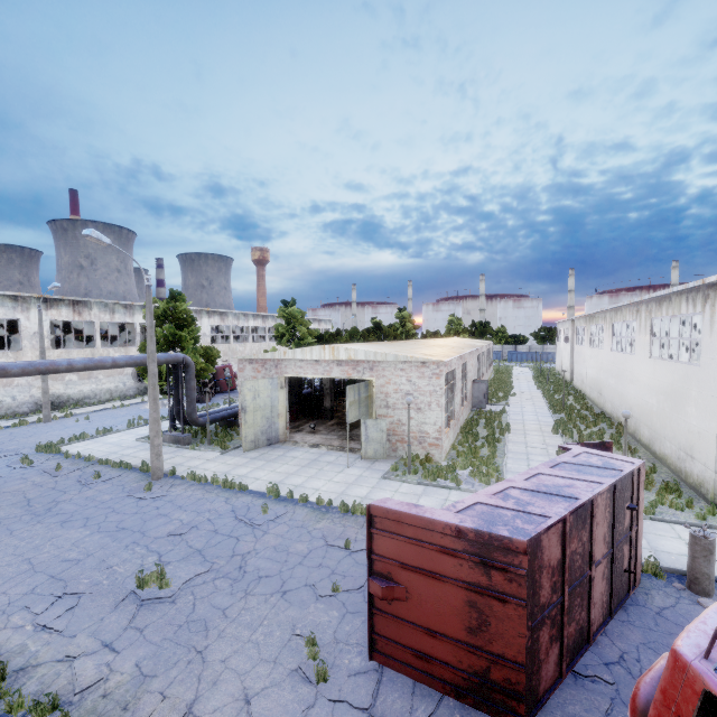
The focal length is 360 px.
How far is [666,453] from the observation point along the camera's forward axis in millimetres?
16594

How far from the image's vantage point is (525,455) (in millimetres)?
18484

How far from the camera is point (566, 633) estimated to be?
21.0 feet

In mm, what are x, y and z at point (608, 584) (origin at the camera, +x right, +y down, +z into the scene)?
(5361, 4833, 7676)

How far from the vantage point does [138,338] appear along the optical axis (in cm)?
3850

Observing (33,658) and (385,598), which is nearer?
(385,598)

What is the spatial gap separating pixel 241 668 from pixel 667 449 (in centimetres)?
1913

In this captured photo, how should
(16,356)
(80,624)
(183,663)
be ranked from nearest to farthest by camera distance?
(183,663) < (80,624) < (16,356)

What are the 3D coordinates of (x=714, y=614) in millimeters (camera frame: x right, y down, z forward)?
(3790, 2728, 3820)

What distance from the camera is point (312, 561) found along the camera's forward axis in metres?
9.98

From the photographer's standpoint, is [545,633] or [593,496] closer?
[545,633]

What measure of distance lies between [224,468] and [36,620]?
30.2 ft

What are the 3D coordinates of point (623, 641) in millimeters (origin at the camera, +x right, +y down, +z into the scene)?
(5381, 5745, 7281)

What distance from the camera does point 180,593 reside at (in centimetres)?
882

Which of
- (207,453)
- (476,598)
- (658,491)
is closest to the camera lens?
(476,598)

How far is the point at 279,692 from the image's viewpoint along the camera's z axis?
6.30 m

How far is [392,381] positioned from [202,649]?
13.0 m

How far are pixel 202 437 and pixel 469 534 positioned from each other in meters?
19.0

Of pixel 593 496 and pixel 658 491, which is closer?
pixel 593 496

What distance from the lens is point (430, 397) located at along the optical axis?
1764cm

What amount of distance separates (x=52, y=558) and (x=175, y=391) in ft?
40.2

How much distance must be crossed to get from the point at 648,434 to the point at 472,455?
30.8 ft

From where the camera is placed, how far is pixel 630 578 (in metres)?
8.40
